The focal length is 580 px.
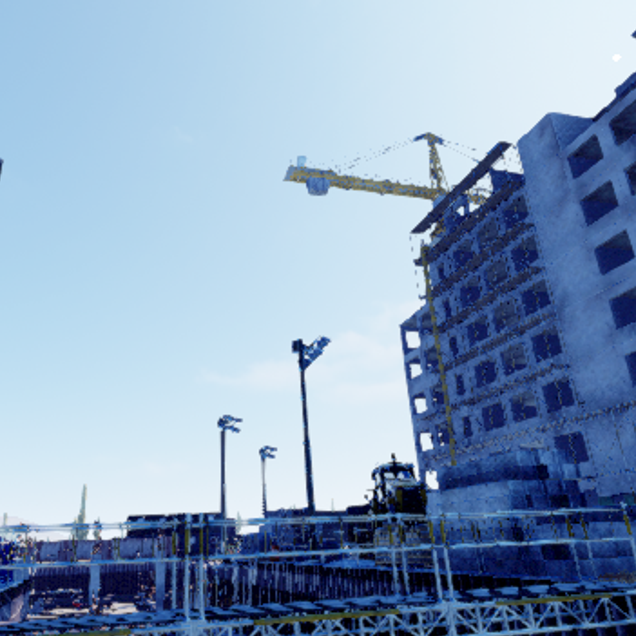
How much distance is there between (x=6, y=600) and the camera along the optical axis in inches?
633

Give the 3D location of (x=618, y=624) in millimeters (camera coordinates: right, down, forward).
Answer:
(4962, 5116, 10376)

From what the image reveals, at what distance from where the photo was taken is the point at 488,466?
1729cm

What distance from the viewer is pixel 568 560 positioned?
13470 mm

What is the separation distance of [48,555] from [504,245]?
5854 cm

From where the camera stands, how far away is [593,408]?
141 ft

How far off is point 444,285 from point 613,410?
23715 millimetres

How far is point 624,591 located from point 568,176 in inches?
1596

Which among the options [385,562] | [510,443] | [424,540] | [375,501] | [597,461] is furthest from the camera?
[510,443]

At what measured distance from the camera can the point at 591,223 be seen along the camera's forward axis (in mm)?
45284

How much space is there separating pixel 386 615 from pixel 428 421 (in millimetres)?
55183

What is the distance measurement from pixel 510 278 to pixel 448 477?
3334 cm

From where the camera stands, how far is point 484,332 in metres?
58.6

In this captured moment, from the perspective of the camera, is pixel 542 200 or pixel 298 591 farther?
pixel 542 200

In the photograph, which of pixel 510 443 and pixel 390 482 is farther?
pixel 510 443

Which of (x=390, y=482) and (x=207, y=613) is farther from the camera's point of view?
(x=390, y=482)

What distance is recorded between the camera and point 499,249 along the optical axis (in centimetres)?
5305

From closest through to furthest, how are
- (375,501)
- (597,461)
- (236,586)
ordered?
(375,501)
(236,586)
(597,461)

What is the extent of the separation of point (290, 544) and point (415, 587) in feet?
49.5

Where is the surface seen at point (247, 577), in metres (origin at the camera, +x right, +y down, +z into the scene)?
(-4.61, 16.19, 36.44)

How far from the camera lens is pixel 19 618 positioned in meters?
19.3

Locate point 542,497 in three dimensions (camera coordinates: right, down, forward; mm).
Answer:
(5741, 4649, 15850)

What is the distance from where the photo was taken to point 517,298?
51.0 meters
